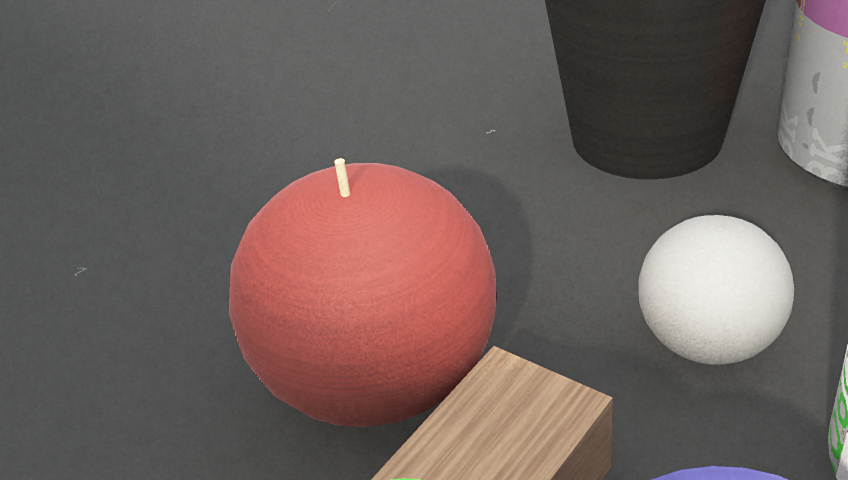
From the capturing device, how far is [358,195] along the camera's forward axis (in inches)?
10.12

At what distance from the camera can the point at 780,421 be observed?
27.2cm

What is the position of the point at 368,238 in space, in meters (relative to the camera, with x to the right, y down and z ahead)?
(-0.014, 0.000, 0.247)

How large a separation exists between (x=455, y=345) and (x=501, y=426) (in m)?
0.024

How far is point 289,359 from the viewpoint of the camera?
9.84 inches

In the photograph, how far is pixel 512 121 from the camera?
0.407 metres

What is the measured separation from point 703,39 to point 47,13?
37.3cm

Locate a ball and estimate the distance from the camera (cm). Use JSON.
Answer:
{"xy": [716, 289], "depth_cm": 26.4}

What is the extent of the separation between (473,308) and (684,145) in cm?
13.7

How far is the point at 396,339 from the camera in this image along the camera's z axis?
245mm

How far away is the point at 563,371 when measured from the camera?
0.295m

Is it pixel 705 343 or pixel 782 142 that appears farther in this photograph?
pixel 782 142

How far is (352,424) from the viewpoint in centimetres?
26.7

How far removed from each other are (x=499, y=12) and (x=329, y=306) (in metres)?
0.282

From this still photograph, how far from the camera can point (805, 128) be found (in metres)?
0.344

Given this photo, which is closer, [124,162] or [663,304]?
[663,304]

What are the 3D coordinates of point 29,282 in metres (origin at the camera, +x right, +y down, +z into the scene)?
(-0.141, 0.015, 0.355)
